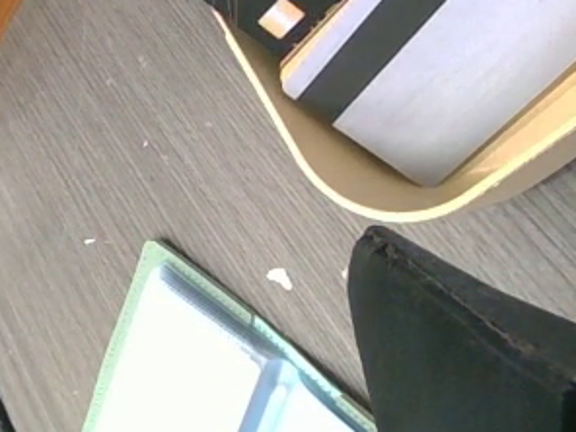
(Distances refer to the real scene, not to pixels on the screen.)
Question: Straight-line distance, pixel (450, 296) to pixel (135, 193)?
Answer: 24.9 centimetres

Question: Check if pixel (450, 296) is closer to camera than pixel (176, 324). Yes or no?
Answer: yes

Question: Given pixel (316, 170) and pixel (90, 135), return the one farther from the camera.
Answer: pixel (90, 135)

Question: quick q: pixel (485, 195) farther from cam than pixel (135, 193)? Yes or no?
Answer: no

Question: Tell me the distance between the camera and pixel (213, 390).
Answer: 31.2 centimetres

